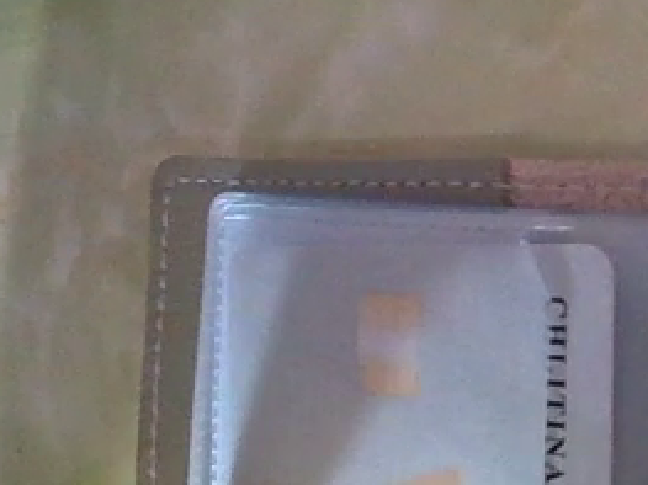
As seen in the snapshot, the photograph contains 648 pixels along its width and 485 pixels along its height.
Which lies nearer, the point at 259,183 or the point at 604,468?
the point at 604,468

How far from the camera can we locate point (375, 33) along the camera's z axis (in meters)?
0.123

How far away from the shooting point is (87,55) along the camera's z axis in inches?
6.56

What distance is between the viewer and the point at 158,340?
0.152 metres

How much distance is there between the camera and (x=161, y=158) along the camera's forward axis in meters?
0.152

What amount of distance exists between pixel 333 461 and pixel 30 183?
3.50 inches

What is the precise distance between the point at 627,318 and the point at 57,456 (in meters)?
0.115

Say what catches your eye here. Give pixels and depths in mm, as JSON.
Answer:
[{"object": "card holder", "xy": [333, 185], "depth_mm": 126}]

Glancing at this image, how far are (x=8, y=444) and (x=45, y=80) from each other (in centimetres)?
6.5

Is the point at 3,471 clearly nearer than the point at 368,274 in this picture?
No

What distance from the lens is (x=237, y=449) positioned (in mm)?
129

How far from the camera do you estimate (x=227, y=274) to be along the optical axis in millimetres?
133

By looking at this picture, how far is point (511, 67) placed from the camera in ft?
0.355

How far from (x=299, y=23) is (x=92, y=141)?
4.9 cm

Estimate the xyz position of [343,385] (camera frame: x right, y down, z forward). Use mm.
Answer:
(2, 17, 113)

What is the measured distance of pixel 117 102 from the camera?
0.161 metres

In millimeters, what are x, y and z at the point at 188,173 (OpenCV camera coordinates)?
(-19, -10, 148)

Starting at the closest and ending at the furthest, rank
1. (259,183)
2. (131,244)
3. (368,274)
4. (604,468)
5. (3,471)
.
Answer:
(604,468)
(368,274)
(259,183)
(131,244)
(3,471)
